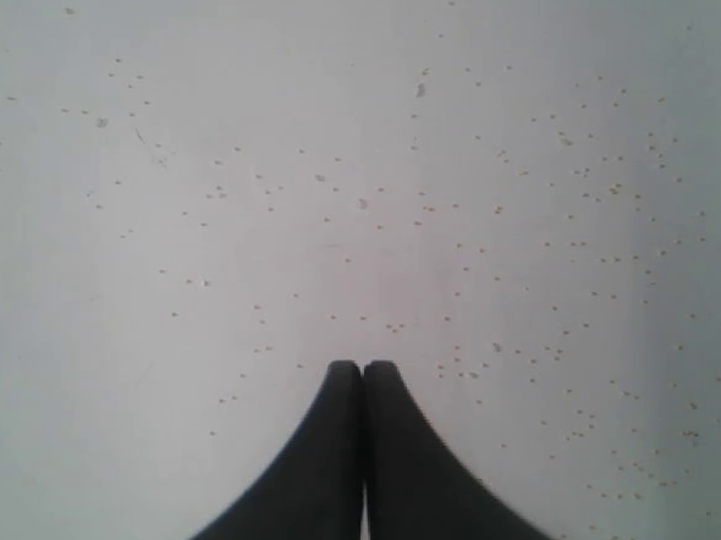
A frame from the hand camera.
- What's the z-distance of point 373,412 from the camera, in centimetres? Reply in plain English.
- 9.4 cm, roughly.
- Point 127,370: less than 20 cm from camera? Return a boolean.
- false
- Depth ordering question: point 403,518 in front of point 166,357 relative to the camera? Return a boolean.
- true
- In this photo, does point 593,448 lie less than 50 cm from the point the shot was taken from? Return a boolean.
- true
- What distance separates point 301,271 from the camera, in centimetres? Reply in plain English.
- That's 28.4 cm.
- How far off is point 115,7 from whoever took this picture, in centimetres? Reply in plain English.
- Its depth is about 27.6 cm.
